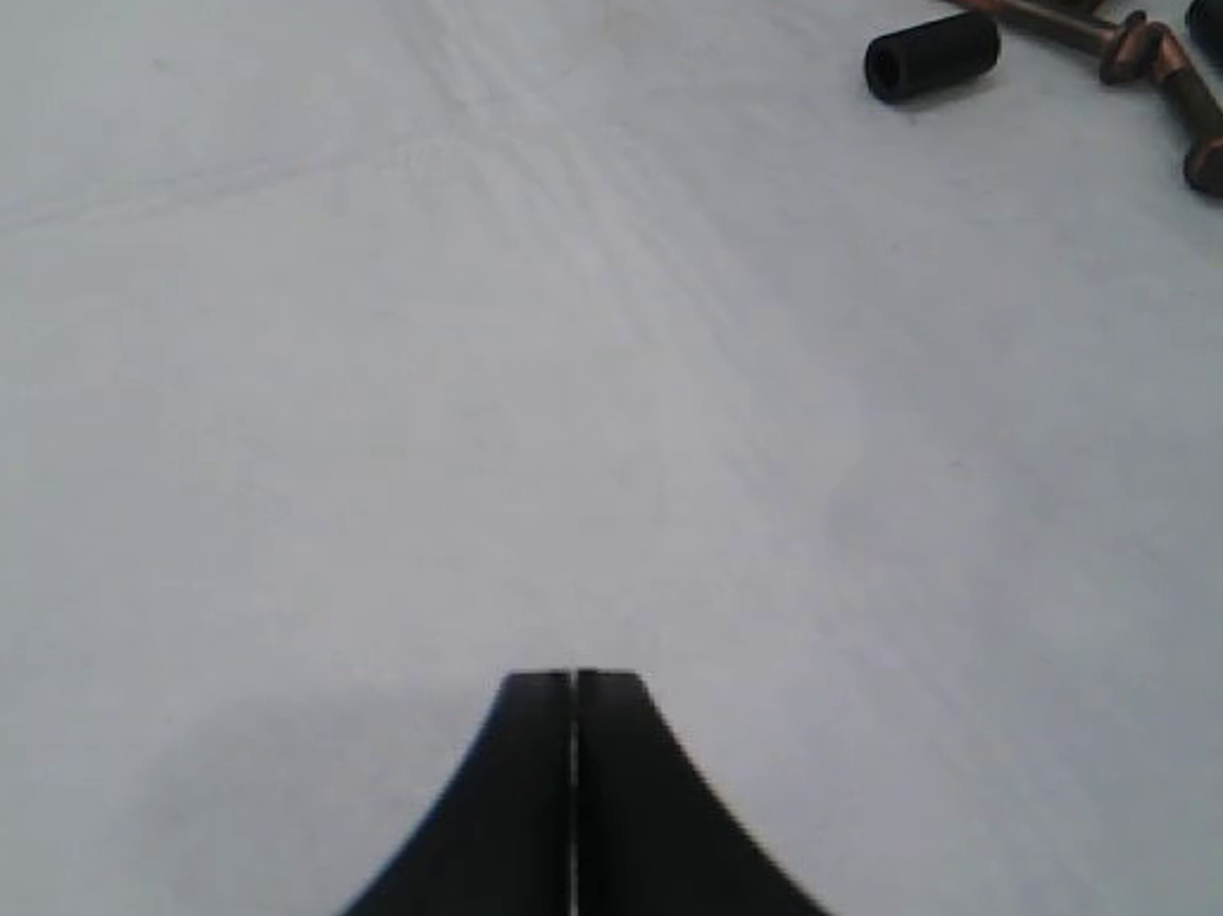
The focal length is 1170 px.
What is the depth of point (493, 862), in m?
0.08
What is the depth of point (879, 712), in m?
0.22
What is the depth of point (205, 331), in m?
0.27
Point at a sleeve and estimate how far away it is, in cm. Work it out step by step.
Position in the image: (931, 58)
Edge pixels: (867, 77), (999, 38)
Apparent size = sqrt((999 - 867)^2 + (77 - 38)^2) = 138 px
Physical size: about 3.9 cm
Depth = focal length * physical size / apparent size = 1170 * 3.9 / 138 = 33.1 cm
